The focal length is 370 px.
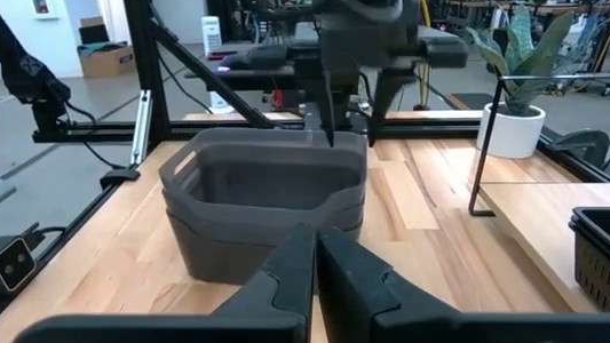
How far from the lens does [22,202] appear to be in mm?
1965

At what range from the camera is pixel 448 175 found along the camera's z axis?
1.987ft

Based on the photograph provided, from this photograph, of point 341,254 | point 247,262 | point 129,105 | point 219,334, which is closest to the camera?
point 219,334

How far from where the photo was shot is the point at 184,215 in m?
0.339

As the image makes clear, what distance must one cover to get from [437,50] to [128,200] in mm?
457

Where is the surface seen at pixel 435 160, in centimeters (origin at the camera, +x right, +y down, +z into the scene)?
(22.4, -1.9, 65.4)

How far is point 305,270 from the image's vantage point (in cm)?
7.4

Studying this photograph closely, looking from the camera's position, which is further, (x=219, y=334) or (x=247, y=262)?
(x=247, y=262)

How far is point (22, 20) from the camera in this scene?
4017 mm

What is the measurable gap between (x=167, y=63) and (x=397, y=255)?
0.609 meters

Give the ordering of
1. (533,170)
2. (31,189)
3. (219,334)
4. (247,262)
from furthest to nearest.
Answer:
(31,189) > (533,170) > (247,262) > (219,334)

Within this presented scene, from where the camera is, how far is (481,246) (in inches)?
17.45

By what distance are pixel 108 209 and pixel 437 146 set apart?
57.4cm

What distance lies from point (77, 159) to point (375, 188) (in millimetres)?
2566

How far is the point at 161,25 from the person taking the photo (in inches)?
26.07

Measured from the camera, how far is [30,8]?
3.992 m

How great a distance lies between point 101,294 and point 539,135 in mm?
705

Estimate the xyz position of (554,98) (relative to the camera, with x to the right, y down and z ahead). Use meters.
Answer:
(2.216, -0.648, 3.412)

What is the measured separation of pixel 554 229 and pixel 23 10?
17.439 ft

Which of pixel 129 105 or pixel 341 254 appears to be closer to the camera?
pixel 341 254

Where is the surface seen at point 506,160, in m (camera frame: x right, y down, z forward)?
(0.342, -0.019, 0.649)

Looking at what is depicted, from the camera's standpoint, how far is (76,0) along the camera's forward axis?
420.9 cm

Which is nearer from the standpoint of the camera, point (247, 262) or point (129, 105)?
point (247, 262)
